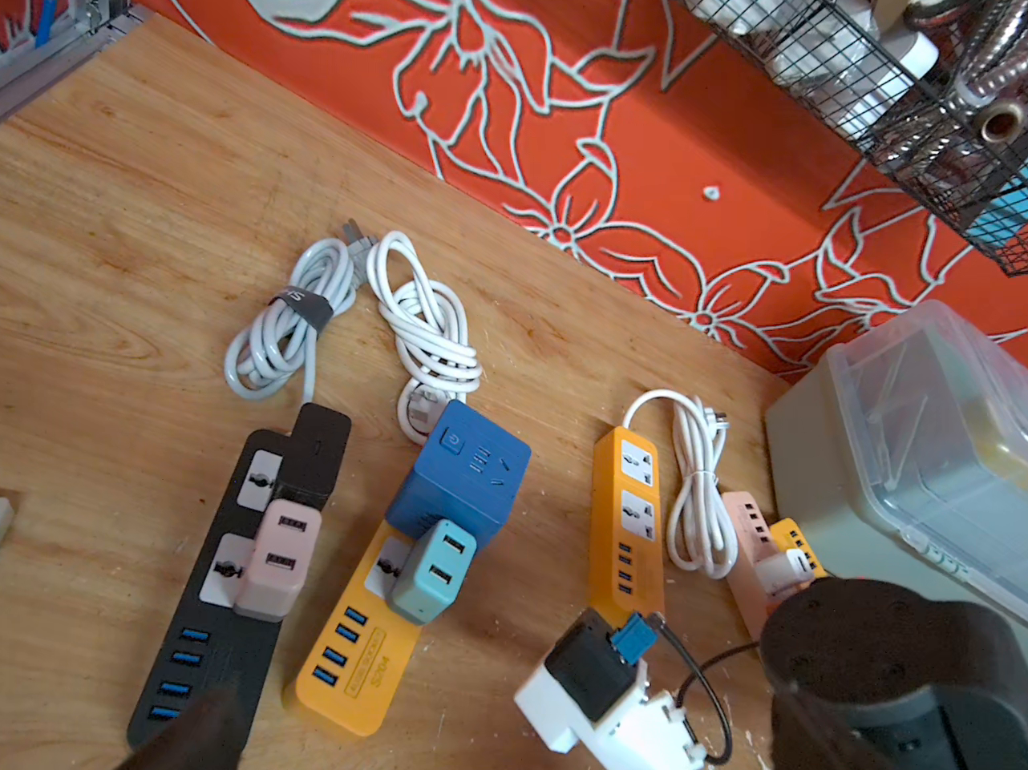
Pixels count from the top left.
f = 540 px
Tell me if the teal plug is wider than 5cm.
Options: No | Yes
No

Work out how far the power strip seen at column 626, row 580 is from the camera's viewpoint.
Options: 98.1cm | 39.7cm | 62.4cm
39.7cm

